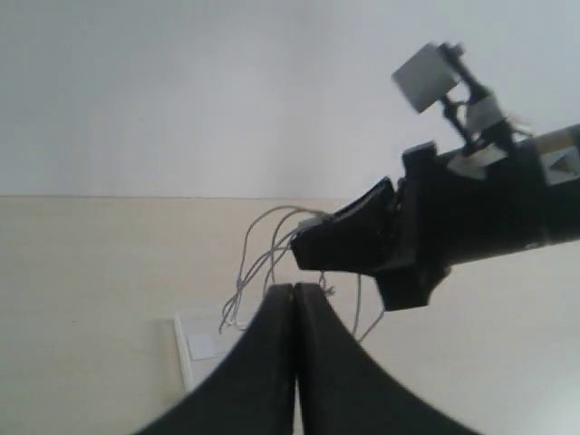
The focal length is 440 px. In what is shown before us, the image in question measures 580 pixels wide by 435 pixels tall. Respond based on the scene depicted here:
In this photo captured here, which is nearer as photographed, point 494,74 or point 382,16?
point 382,16

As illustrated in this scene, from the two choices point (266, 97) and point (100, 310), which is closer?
point (100, 310)

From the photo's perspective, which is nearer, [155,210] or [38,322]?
[38,322]

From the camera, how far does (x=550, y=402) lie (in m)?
0.517

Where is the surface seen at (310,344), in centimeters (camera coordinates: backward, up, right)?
(-8.5, -2.8, 0.4)

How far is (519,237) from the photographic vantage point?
25.5cm

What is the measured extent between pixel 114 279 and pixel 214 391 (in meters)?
0.485

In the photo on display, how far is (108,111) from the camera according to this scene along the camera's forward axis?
577 mm

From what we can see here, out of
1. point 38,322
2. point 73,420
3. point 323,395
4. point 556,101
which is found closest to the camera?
point 323,395

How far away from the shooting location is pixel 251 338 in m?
0.087

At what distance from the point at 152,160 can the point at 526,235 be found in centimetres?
51.3

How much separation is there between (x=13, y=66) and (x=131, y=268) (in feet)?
0.868

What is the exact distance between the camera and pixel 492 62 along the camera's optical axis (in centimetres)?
76.2

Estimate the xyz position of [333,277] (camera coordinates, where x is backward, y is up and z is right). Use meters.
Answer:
(-0.616, -0.111, 0.063)

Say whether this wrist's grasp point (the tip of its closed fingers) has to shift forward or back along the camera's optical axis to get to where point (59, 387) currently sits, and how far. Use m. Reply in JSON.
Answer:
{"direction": "forward", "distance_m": 0.269}

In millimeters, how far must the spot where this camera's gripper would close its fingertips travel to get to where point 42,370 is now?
374

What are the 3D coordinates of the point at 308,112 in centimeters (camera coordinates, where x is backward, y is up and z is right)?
(-68.8, 13.1, 3.1)

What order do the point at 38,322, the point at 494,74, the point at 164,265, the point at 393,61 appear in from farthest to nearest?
the point at 494,74 > the point at 393,61 > the point at 164,265 > the point at 38,322

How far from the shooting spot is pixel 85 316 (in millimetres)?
459

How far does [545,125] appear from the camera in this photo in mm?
905

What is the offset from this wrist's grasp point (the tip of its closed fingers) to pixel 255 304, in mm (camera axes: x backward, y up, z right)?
(-413, -96, -41)

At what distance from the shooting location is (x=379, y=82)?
2.312 ft

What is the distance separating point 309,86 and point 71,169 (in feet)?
1.154

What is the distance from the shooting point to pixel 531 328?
24.75 inches

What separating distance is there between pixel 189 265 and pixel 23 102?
10.88 inches

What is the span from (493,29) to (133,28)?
0.552 m

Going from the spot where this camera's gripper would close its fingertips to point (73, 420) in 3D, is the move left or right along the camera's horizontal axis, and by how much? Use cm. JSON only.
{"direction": "left", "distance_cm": 17.6}
